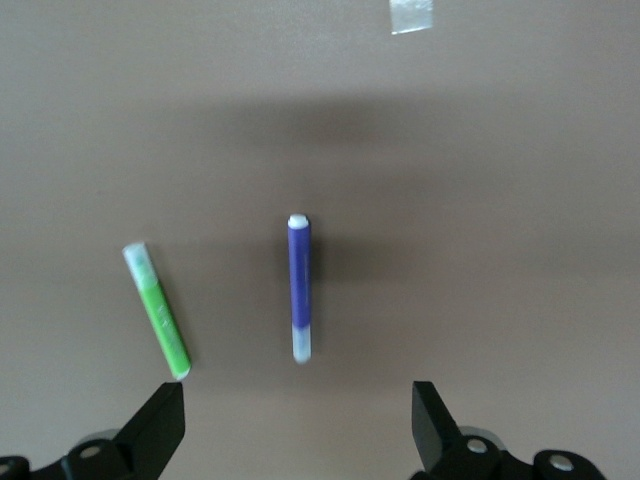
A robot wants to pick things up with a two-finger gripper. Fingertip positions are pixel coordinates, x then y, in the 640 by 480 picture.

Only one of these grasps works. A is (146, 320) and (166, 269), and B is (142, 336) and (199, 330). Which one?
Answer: B

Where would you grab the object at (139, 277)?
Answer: [[144, 316], [181, 312]]

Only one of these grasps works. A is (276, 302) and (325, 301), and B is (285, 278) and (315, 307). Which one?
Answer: A

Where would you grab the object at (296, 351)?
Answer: [[278, 292], [322, 293]]

